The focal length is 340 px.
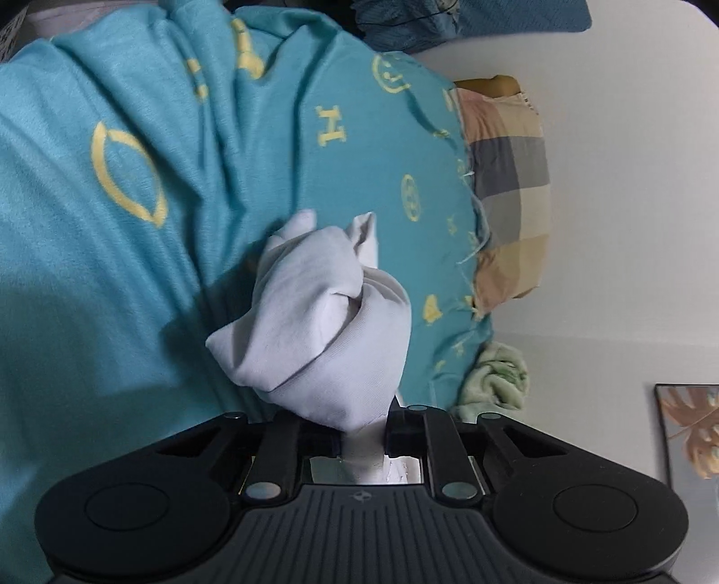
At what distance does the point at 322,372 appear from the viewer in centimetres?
9.7

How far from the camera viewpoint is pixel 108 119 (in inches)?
4.56

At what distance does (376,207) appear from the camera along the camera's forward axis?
0.396 m

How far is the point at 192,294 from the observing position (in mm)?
176

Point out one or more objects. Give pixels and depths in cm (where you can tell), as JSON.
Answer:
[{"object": "plaid pillow", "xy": [508, 189], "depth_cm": 90.1}, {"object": "fuzzy pale green cloth", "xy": [494, 378], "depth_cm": 91.1}, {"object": "white garment", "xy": [324, 333]}, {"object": "plain white wall", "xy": [629, 180], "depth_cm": 88.9}]

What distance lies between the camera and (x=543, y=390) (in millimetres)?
1183

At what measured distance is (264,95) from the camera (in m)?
0.192

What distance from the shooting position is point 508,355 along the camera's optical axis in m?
1.002

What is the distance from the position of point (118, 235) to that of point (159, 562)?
15.6cm

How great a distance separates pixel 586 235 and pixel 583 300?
30.4 centimetres

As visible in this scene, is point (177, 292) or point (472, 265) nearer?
point (177, 292)

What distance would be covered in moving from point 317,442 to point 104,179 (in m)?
0.160

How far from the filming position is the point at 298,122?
0.256 meters

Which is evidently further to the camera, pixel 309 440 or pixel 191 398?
pixel 191 398

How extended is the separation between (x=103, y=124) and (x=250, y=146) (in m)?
0.101

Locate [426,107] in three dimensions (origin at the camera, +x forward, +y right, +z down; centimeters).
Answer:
(53.0, 11.8, -38.6)

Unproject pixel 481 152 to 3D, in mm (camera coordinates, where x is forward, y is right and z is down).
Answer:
(827, 334, -460)

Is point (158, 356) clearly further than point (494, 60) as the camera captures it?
No
